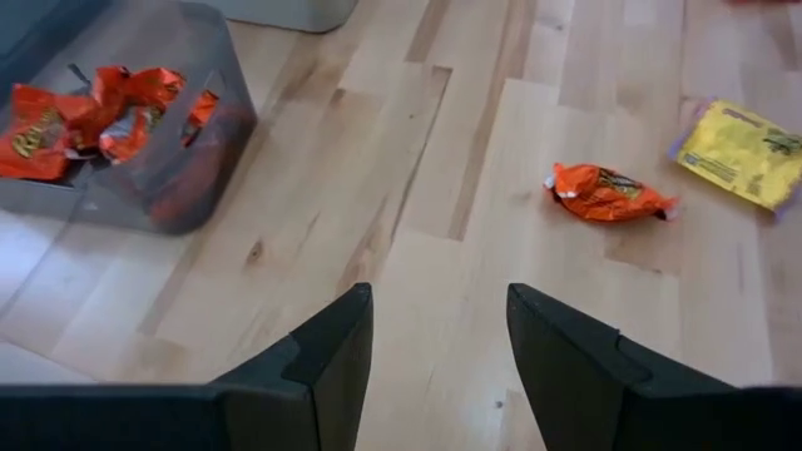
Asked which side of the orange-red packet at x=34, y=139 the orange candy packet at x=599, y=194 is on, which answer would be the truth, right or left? right
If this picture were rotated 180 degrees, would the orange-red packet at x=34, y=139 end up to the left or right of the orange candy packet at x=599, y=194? right
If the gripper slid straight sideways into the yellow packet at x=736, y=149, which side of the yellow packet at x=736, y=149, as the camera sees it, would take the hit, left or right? left
